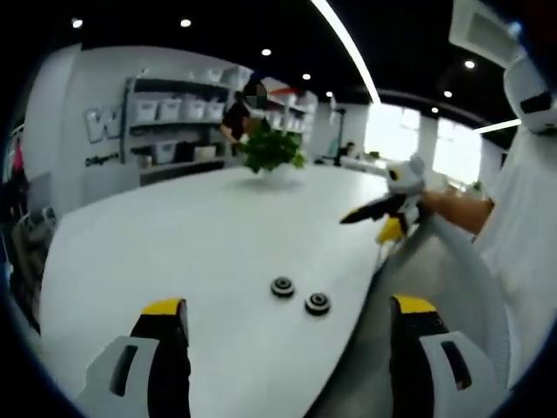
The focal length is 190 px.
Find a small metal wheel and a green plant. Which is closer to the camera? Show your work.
Small metal wheel: at (318, 304), depth: about 27.3 cm
Green plant: at (271, 148), depth: about 86.5 cm
Compare the depths: 27.3 < 86.5
Answer: small metal wheel
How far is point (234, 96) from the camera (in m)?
2.234
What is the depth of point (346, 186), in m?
1.115
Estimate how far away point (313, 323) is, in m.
0.257
